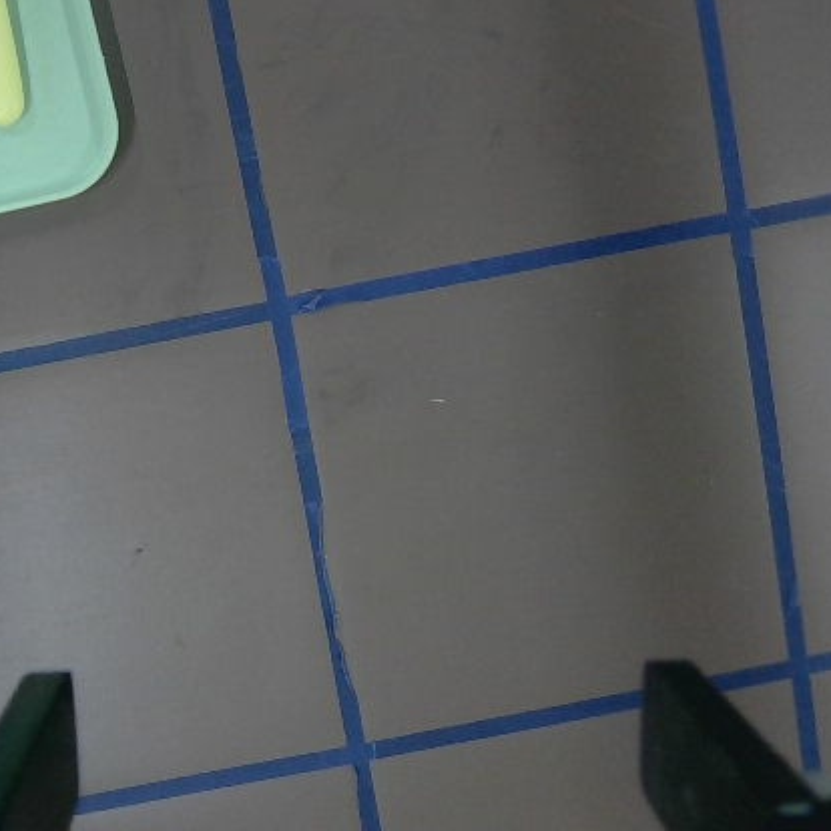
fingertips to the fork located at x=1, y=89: 38.0 cm
